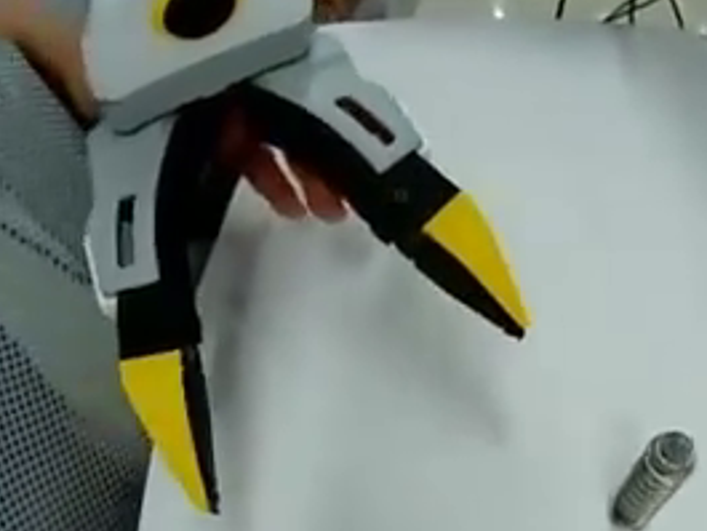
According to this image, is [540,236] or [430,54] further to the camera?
[430,54]

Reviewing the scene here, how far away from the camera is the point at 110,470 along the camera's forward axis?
24.7 centimetres

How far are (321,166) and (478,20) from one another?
1.075 ft

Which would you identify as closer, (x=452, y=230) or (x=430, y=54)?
(x=452, y=230)

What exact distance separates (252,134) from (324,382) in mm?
107

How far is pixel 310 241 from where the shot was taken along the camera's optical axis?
0.29 m

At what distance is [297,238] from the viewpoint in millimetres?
298

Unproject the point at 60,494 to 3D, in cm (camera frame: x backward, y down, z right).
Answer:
(-21.5, 9.2, -13.8)

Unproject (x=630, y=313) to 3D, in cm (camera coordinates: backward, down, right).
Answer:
(-22.7, 1.9, 12.2)

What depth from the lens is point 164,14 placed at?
0.480 ft

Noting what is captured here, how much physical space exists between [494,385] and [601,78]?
0.27 m

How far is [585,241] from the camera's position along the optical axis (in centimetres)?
26.1

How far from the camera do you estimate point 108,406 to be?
10.17 inches

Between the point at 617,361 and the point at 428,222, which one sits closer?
the point at 428,222

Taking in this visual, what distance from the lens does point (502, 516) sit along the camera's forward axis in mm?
179

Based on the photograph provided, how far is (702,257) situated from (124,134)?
0.26 m

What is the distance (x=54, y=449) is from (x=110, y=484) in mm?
37

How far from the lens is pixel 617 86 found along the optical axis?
14.10 inches

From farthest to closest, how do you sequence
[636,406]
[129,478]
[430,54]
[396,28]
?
[396,28]
[430,54]
[129,478]
[636,406]

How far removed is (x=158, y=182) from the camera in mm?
174

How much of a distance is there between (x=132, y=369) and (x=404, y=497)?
10.6 cm

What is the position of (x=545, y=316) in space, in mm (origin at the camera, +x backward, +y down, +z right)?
(-235, 21, 83)

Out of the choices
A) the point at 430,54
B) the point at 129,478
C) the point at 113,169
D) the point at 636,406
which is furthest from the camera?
the point at 430,54
